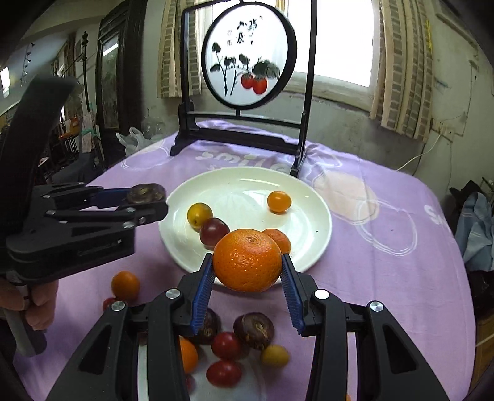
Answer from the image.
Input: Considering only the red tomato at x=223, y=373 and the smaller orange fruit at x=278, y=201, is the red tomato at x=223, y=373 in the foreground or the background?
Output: the foreground
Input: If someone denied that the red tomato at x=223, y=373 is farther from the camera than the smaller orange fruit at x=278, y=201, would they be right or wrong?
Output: right
